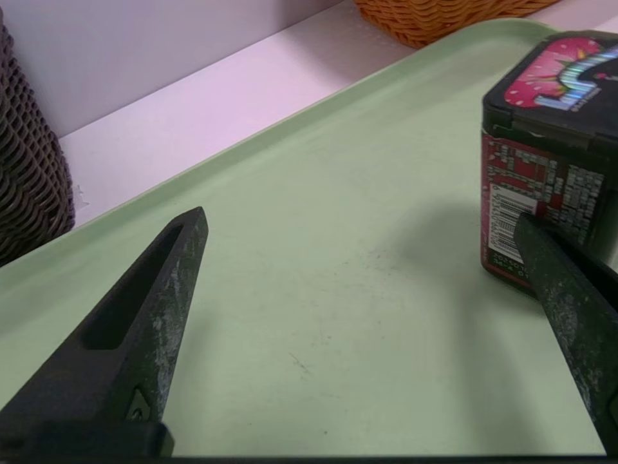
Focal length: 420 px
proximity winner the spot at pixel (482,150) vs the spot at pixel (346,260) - The spot at pixel (482,150)
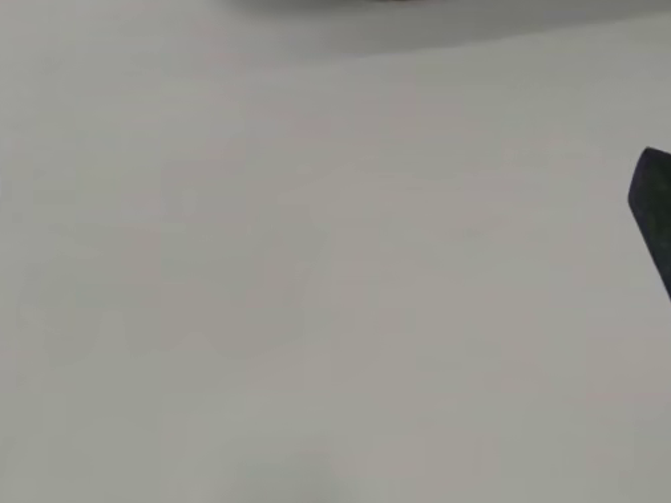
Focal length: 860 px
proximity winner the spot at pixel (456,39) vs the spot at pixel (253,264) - The spot at pixel (253,264)
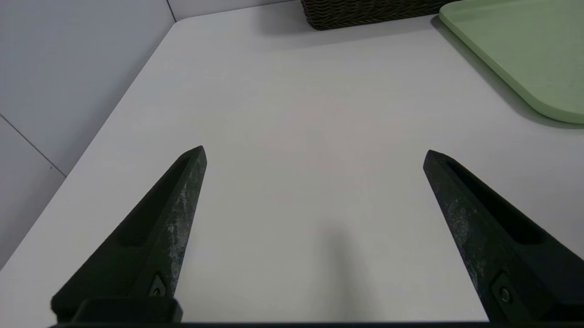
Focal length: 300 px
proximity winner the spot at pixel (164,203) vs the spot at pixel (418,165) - The spot at pixel (164,203)
